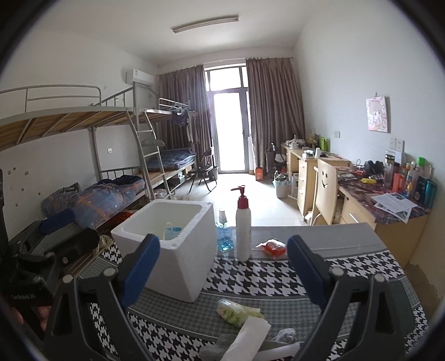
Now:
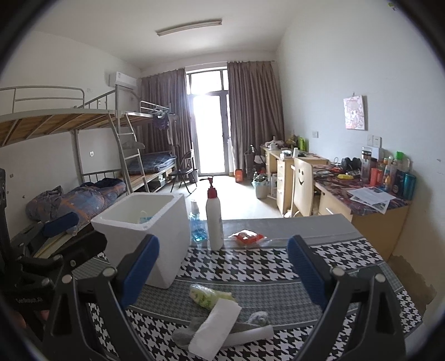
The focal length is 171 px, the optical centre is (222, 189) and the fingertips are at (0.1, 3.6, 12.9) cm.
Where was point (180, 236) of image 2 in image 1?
[207, 248]
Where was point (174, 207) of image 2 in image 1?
[203, 220]
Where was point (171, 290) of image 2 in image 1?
[197, 304]
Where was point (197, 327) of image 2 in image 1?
[227, 346]
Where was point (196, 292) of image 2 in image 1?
[224, 308]
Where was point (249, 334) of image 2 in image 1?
[277, 351]
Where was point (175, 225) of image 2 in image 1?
[204, 239]
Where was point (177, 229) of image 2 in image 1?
[205, 242]
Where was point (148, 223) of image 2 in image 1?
[176, 240]
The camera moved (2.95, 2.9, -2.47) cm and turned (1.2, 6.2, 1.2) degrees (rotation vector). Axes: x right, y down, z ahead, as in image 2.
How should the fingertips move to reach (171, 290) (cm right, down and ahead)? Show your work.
Match in image 1: (197, 304)
Lens distortion: too large to triangulate
Depth by eye ≈ 29.7 cm
Right of the camera ≈ -10.5 cm
Down from the camera ≈ 21.0 cm
Offset = (right, down, depth) − fingertips = (-10.5, 21.0, 29.7) − (0.1, 3.6, 12.9) = (-10.6, 17.4, 16.8) cm
Between the fingers? no
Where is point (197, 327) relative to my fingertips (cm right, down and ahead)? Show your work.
Match in image 1: (227, 346)
Lens distortion: too large to triangulate
Depth by eye ≈ 20.9 cm
Right of the camera ≈ -4.0 cm
Down from the camera ≈ 22.7 cm
Offset = (right, down, depth) − fingertips = (-4.0, 22.7, 20.9) − (0.1, 3.6, 12.9) = (-4.1, 19.1, 8.0) cm
Between the fingers? no
